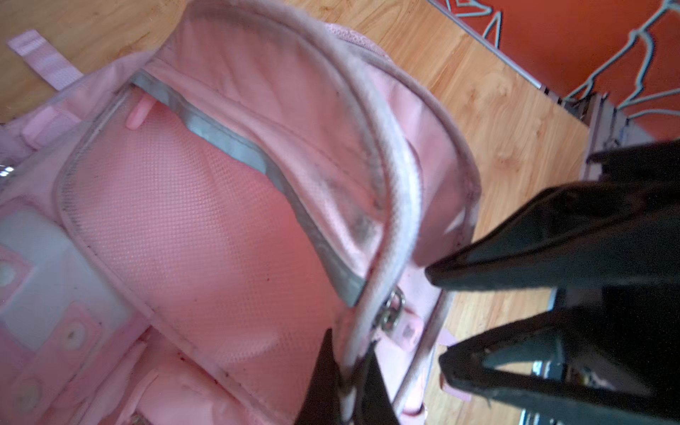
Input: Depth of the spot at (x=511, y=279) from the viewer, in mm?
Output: 77mm
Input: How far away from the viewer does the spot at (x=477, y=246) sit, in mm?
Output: 99mm
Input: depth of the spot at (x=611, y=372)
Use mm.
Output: 90mm
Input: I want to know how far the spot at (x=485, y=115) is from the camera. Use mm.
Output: 352mm
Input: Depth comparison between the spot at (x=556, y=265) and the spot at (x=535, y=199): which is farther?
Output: The spot at (x=535, y=199)
